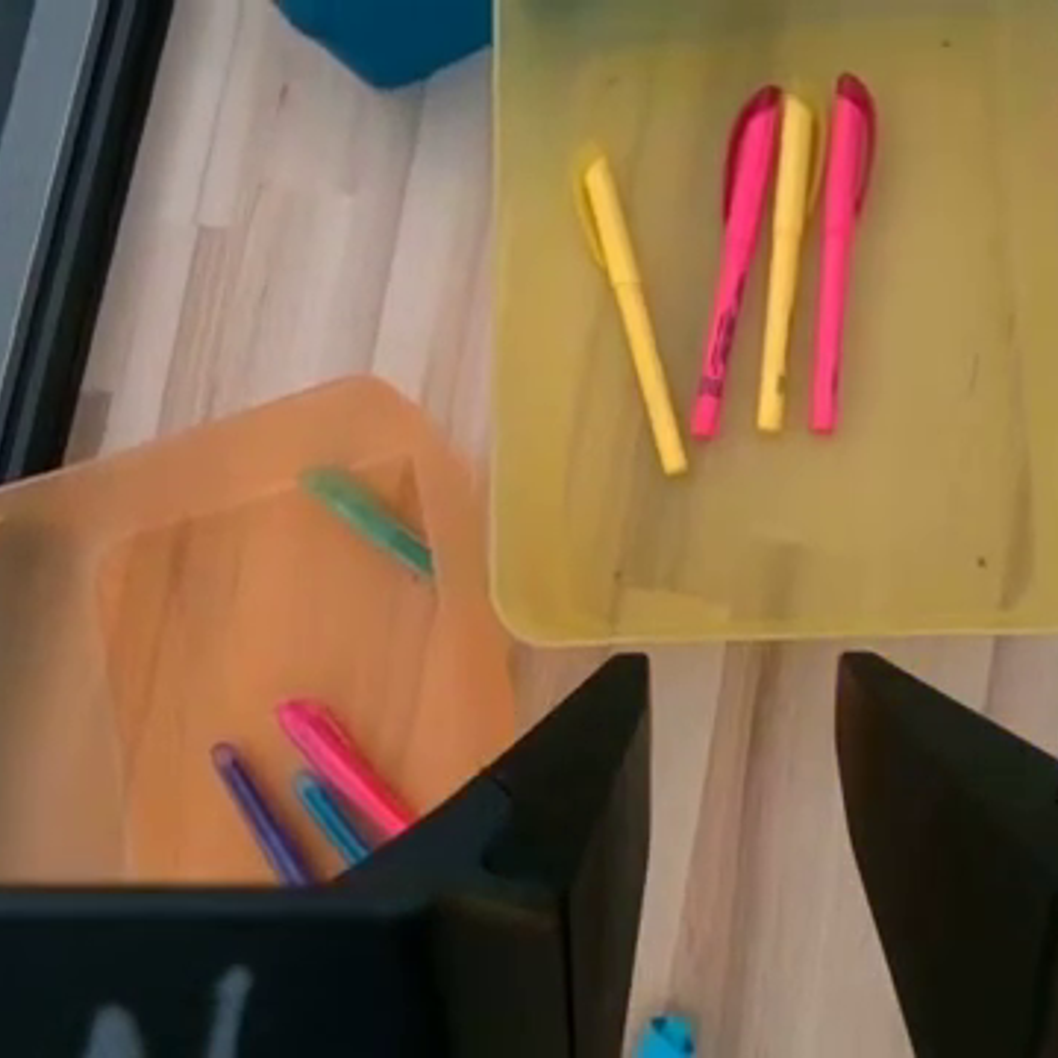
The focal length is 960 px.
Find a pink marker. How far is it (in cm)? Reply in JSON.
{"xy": [853, 113], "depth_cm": 35.5}
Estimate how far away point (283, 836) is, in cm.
36.4
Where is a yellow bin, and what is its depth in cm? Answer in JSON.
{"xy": [921, 524], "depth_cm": 34.5}
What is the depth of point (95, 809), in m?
0.37
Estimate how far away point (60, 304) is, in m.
0.40
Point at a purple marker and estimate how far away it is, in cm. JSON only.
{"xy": [274, 839], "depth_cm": 36.0}
